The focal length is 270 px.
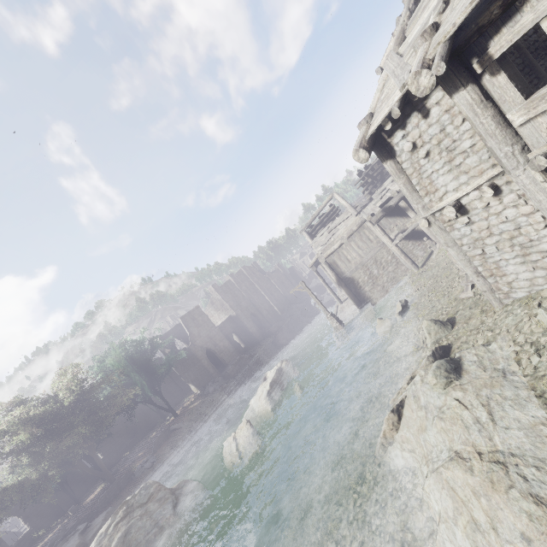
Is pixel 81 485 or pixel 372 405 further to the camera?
pixel 81 485

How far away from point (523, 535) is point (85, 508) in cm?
3250

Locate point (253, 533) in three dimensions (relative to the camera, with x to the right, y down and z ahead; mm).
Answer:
(-785, 10177, 10695)

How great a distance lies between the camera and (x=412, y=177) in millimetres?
8047

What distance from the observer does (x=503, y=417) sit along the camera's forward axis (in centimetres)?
548

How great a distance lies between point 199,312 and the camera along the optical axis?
4184 centimetres

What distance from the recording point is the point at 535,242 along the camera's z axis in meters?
6.46

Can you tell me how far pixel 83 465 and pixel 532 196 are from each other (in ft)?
115

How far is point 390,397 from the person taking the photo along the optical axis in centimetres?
1041

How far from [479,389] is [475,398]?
297 millimetres

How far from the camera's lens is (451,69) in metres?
5.68

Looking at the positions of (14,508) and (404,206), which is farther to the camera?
(14,508)

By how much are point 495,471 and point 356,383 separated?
9.44m

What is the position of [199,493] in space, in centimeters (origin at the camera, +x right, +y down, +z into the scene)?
(-396, 1179, 1465)

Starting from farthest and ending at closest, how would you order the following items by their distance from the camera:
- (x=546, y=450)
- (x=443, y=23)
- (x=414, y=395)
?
(x=414, y=395), (x=443, y=23), (x=546, y=450)

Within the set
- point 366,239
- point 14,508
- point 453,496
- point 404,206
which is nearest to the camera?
point 453,496

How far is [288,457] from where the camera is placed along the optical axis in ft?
44.0

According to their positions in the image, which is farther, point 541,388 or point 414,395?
point 414,395

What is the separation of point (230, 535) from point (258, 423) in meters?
7.44

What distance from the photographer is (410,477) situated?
696cm

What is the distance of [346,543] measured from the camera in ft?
23.4

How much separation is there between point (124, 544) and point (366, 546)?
1204 cm

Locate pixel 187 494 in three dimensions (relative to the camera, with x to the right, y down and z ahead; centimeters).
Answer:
(-467, 1202, 1488)
